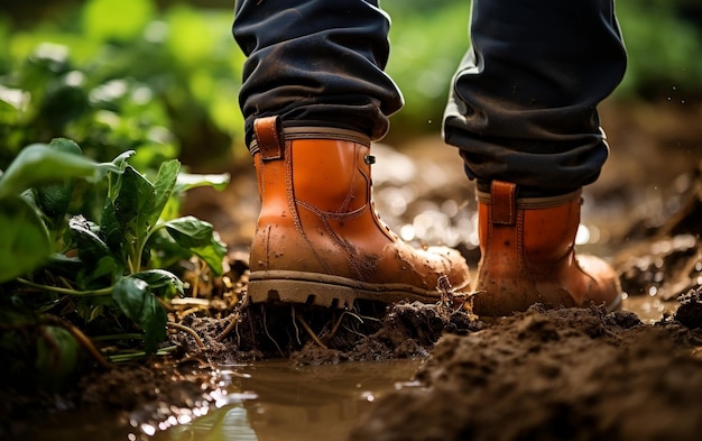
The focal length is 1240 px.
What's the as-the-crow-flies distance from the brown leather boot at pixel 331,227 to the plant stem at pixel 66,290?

0.31 metres.

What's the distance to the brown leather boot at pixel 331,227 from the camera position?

1.41 metres.

